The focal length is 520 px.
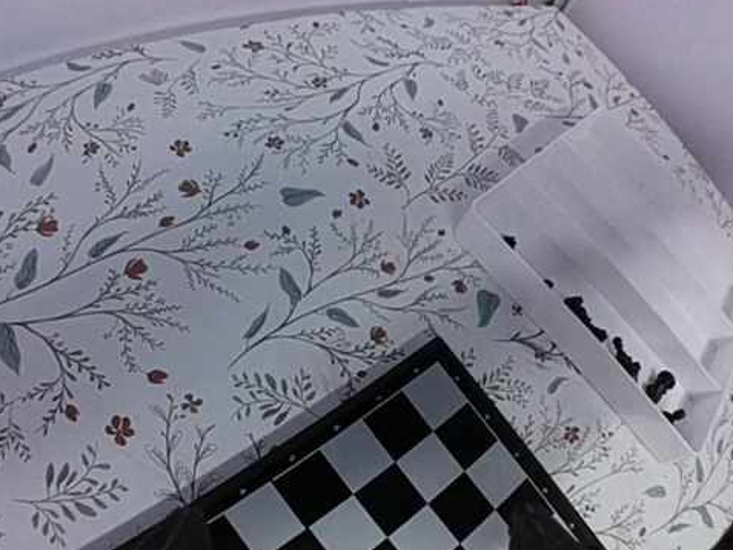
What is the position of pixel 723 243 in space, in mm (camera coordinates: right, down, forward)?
(381, -33, 472)

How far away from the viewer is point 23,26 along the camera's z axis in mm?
355

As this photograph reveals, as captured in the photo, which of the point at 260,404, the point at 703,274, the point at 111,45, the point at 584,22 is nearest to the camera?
the point at 260,404

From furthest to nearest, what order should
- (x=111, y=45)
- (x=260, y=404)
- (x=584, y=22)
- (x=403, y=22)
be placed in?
(x=584, y=22)
(x=403, y=22)
(x=111, y=45)
(x=260, y=404)

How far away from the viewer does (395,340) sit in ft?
1.13

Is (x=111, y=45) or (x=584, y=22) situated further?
(x=584, y=22)

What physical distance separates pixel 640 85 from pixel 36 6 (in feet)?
2.52

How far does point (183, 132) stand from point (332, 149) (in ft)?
0.39

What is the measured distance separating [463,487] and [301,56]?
0.39 m

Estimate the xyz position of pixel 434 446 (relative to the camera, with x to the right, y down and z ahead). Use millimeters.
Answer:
(40, 102, 300)

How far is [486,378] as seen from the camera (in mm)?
350

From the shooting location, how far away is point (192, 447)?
0.28 m

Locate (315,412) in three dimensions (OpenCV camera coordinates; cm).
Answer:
(-3.0, 8.3, 30.7)

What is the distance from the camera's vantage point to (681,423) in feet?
1.23

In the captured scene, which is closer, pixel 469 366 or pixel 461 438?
pixel 461 438

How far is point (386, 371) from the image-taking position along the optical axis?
0.33 meters

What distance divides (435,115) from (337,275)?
203mm

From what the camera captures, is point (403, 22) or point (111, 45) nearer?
point (111, 45)

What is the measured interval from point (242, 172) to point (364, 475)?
0.757ft

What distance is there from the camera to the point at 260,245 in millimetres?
351

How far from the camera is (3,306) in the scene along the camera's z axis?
27.7 centimetres

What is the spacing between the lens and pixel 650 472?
0.35 metres

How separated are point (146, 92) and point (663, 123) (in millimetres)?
626
